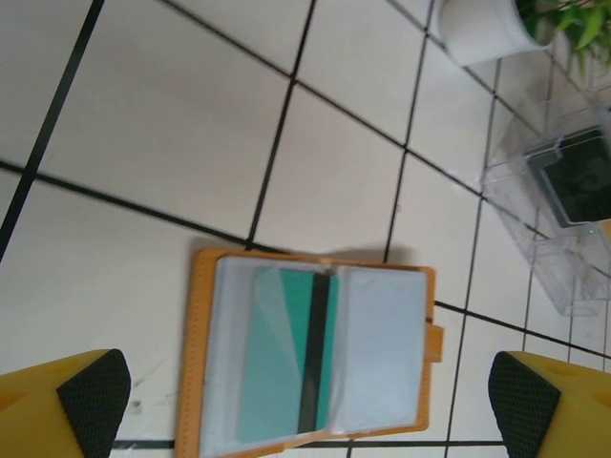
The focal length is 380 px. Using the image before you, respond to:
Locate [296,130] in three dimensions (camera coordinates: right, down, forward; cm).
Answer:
(-0.4, -5.9, 21.9)

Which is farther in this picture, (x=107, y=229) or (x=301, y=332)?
(x=301, y=332)

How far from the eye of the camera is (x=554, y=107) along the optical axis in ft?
1.353

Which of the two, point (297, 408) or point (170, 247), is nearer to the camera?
point (170, 247)

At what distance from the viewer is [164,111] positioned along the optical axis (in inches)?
6.98

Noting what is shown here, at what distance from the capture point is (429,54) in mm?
292

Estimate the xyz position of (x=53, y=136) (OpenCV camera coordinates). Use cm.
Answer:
(-10.2, -3.8, 15.2)

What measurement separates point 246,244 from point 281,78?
0.318 feet

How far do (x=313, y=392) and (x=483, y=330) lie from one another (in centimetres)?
18.4

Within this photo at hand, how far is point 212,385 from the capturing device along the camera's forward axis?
177mm

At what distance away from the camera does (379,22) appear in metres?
0.262

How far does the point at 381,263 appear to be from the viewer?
237mm

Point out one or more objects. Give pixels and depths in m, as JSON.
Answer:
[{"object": "teal credit card", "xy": [278, 354], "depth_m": 0.195}, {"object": "card holder", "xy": [315, 287], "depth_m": 0.209}, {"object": "white tiles", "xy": [173, 106], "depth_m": 0.180}]

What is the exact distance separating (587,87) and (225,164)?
19.59 inches

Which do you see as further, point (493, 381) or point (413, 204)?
point (413, 204)

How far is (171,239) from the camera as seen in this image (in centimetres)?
17.7

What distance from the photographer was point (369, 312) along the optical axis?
0.223 meters

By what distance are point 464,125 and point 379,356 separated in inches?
8.12
